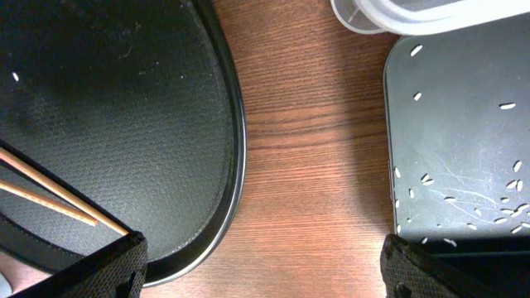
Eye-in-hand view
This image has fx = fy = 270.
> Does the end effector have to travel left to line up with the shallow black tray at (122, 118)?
Yes.
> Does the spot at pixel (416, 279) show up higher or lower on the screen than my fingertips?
Lower.
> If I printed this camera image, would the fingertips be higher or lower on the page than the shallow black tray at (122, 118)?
Lower.
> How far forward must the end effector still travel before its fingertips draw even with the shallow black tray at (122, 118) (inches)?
5.2
